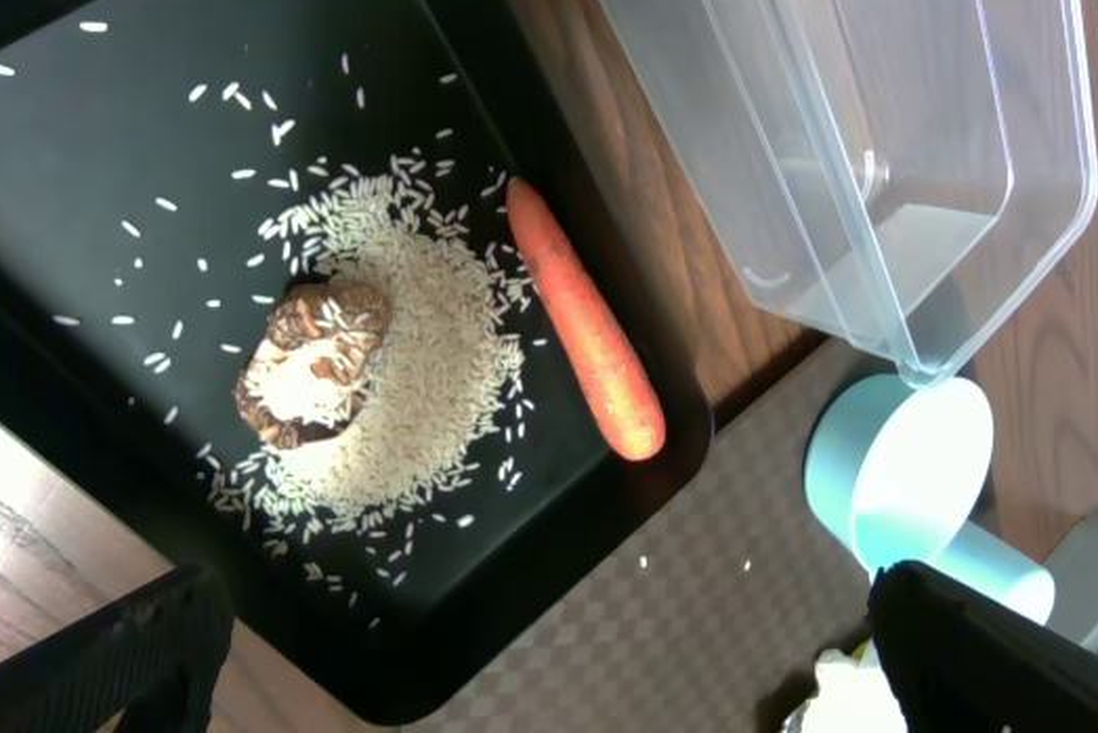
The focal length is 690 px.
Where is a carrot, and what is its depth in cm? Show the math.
Pixel: (607, 368)
Edges: (518, 179), (648, 456)
Size in the image = sqrt((648 - 518)^2 + (456 - 179)^2) = 306 px
Real size: about 13.2 cm
Distance = focal length * real size / size in the image = 690 * 13.2 / 306 = 29.8 cm
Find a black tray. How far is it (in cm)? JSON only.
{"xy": [38, 154], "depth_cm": 19.8}
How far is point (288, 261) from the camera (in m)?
0.24
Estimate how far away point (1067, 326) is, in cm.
50.7
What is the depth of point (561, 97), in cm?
26.9
